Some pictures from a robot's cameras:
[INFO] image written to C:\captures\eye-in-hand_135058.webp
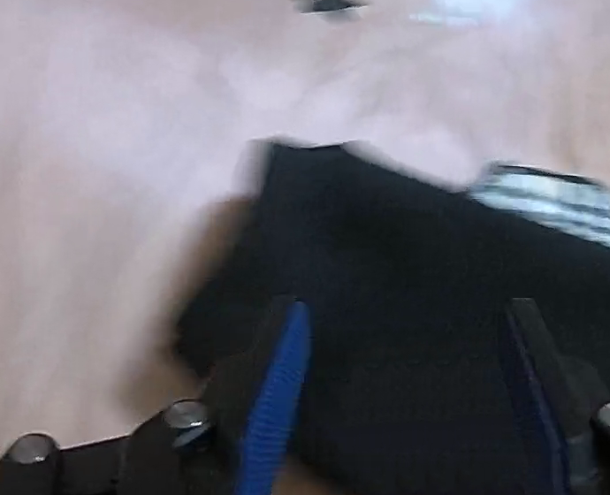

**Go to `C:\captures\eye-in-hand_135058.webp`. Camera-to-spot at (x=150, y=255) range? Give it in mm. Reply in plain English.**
From the lens, the spot at (x=150, y=255) is about 232 mm away.

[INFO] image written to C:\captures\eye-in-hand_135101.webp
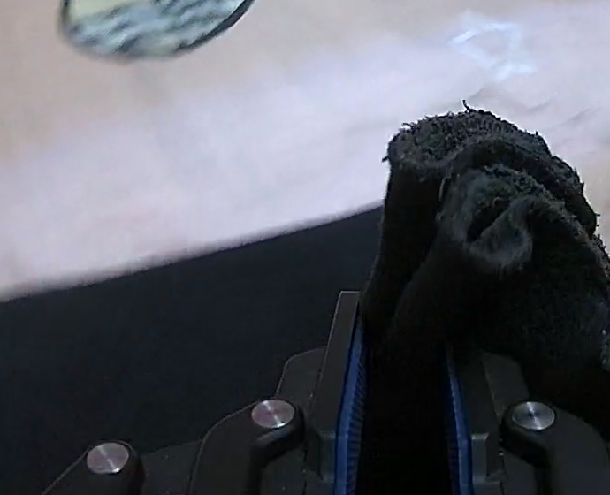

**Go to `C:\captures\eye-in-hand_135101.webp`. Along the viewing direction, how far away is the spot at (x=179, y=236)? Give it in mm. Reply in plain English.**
Along the camera's viewing axis, the spot at (x=179, y=236) is 207 mm out.

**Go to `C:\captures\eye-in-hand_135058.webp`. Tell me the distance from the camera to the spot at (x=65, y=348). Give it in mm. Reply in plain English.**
Judging by eye, the spot at (x=65, y=348) is 205 mm from the camera.

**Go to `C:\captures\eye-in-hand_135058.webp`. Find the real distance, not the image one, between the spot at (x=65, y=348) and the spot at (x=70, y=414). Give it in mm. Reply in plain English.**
The distance separating the spot at (x=65, y=348) and the spot at (x=70, y=414) is roughly 27 mm.

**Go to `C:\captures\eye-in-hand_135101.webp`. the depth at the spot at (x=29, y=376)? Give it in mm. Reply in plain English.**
The spot at (x=29, y=376) sits 155 mm from the camera.

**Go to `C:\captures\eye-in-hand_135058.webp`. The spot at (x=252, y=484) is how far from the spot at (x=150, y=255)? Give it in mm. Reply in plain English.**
The spot at (x=150, y=255) and the spot at (x=252, y=484) sit about 169 mm from each other.

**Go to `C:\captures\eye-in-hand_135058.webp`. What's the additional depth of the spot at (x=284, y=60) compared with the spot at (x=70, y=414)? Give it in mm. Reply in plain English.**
The distance from the camera to the spot at (x=284, y=60) exceeds that to the spot at (x=70, y=414) by 125 mm.

